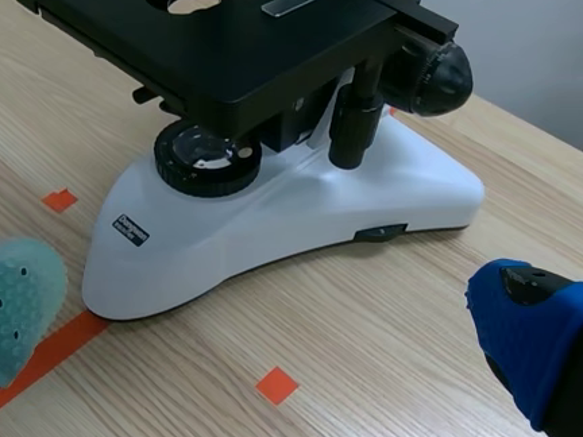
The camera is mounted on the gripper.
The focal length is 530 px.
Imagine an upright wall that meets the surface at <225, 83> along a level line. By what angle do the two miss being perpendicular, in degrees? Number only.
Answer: 1
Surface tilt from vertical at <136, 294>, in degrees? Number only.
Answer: 22
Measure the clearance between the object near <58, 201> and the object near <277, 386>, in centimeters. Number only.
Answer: 19.7
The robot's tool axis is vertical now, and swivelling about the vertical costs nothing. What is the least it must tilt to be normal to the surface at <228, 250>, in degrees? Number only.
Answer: 85
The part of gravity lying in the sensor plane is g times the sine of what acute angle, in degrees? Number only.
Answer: 43
